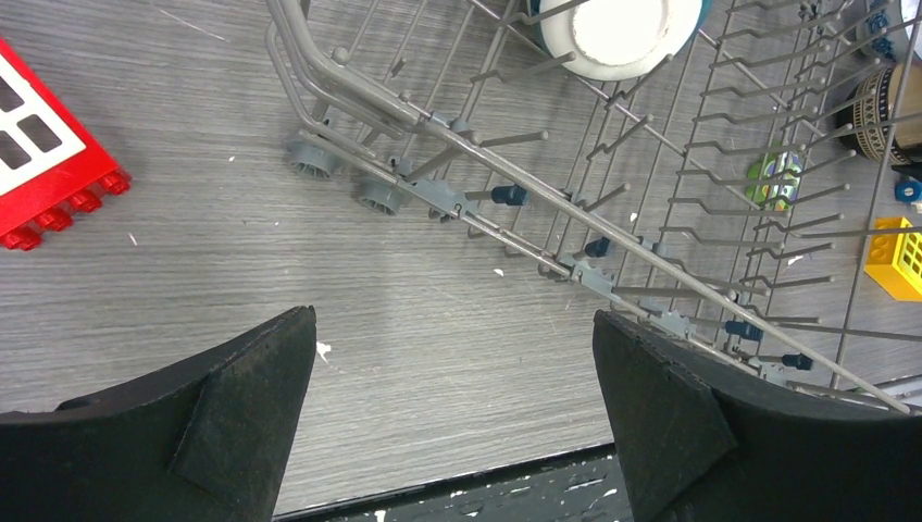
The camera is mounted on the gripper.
Input: Does the red block lie on the left-hand or right-hand side of the gripper?
Output: Left
Input: Measured only along the gripper's pointing direction, how far away from the fingertips is the red block?
Output: 92 millimeters
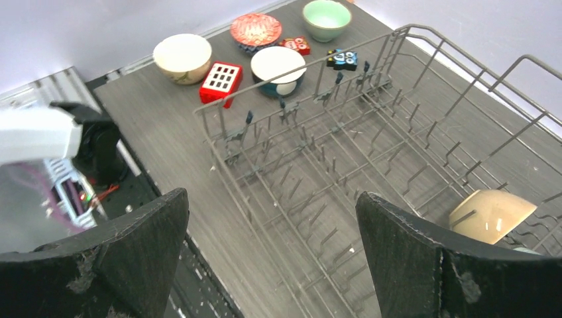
Input: Does the tan bowl @ (x=492, y=211) lie on the left-hand or right-hand side of the gripper?
Output: Right
Input: Measured only along the gripper's pointing direction, how far away from the fingertips is the tan bowl @ (x=492, y=211)?
Output: 110 millimeters
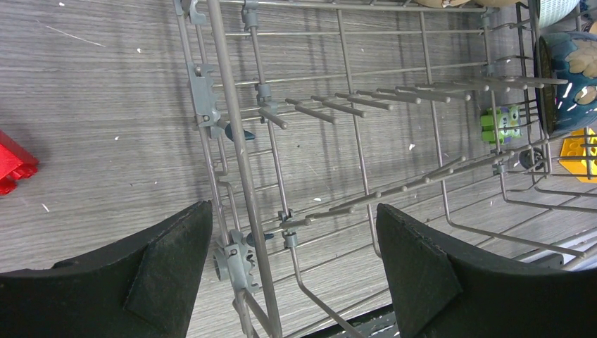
Input: Does the red block lie on the left-hand or right-hand side of the gripper?
Output: Left
Input: Measured only along the gripper's pointing direction, how far away from the fingertips is the red block?
Output: 44 millimeters
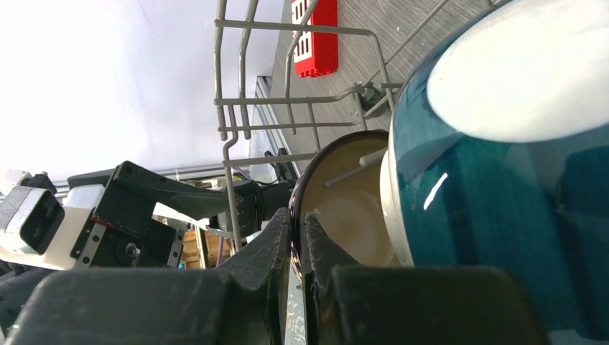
Input: Does the red block lie on the left-hand or right-hand side of the gripper?
Output: Right
Input: Measured only along the gripper's pointing direction, how far away from the fingertips is the red block?
Output: 261 millimeters
